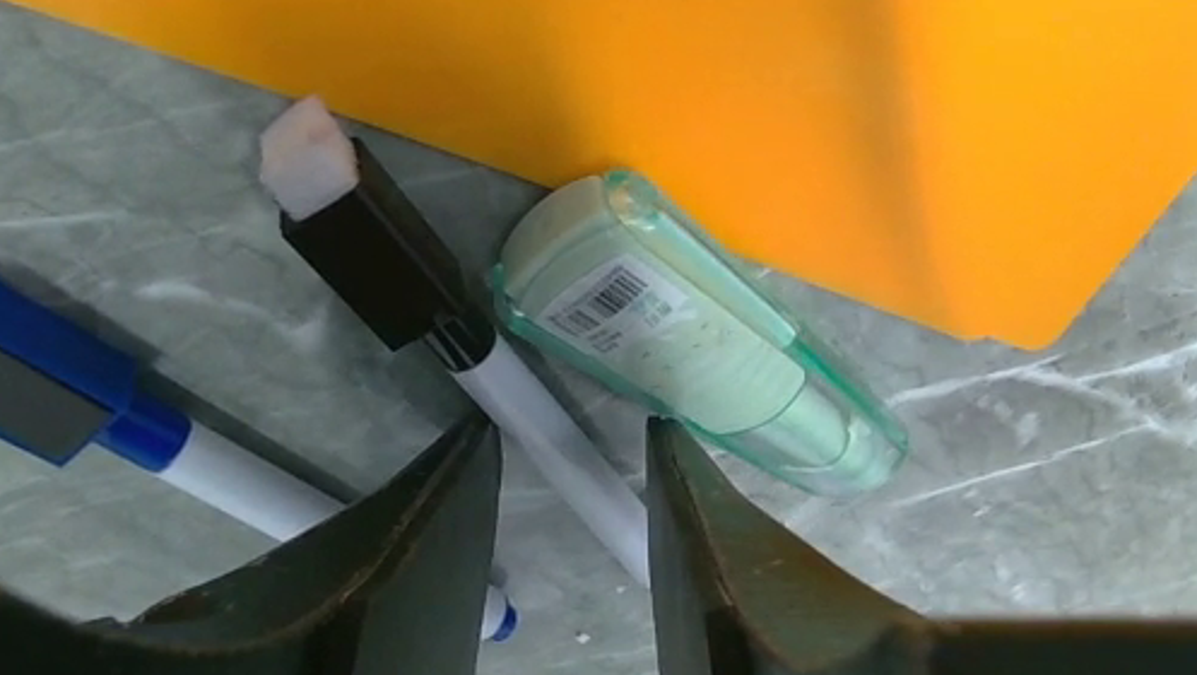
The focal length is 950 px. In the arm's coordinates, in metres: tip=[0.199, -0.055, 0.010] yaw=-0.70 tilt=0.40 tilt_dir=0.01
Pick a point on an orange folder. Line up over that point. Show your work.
Orange folder: at (923, 8)
Where the gripper would land: (568, 433)
Error right in the picture ~ 0.049 m
Error up in the picture ~ 0.062 m
Picture right, in the arm's axes = (cos(yaw), sin(yaw)) = (cos(-0.70), sin(-0.70)) = (0.765, -0.644)
Picture up, in the arm's axes = (-sin(yaw), cos(yaw)) = (0.644, 0.765)
Move = error right * picture right + error up * picture up = 0.049 * (0.765, -0.644) + 0.062 * (0.644, 0.765) = (0.077, 0.016) m
Goal = tip + move = (0.199, -0.055) + (0.077, 0.016) = (0.276, -0.039) m
Distance to move = sqrt(0.077**2 + 0.016**2) = 0.079 m
Lined up to begin with (within 0.02 m)? 0.079 >= 0.02, so no
